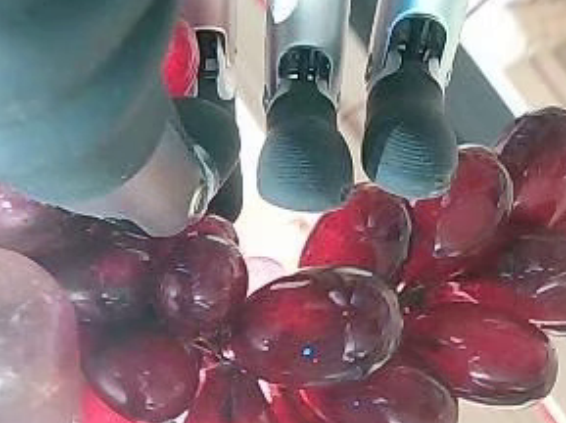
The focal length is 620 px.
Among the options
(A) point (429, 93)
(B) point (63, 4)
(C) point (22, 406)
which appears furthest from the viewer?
(A) point (429, 93)

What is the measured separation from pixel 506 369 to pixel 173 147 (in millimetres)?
73

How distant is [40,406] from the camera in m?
0.10

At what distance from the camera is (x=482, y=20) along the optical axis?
404 mm

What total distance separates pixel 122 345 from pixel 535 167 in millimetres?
93

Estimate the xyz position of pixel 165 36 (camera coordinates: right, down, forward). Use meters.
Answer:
(-0.014, -0.021, 0.076)

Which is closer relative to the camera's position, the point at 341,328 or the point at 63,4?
the point at 63,4

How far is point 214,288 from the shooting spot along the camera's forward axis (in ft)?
0.36

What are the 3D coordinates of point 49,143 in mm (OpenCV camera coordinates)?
(-26, -7, 68)

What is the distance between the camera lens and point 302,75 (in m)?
0.14

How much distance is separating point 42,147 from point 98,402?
0.06 metres

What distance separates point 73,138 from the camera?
69 millimetres

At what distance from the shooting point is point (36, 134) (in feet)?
0.22

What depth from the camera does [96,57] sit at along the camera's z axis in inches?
2.54

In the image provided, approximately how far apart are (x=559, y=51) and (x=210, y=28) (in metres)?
0.39

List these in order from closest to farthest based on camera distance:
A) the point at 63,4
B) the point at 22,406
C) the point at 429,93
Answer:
the point at 63,4 < the point at 22,406 < the point at 429,93

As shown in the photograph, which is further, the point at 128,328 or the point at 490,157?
the point at 490,157

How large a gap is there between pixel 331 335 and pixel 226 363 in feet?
0.07

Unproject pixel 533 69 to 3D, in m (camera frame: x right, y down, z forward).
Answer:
(0.168, -0.094, 0.432)

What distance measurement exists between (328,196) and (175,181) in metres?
0.04

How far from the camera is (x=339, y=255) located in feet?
0.41

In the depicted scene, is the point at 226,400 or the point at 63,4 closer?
the point at 63,4

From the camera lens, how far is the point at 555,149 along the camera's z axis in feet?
0.45
